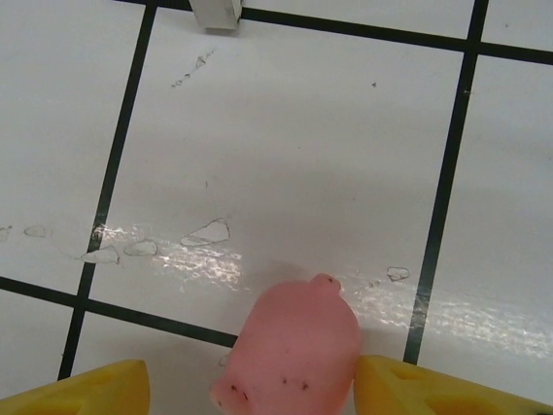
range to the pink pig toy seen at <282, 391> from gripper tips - 9mm
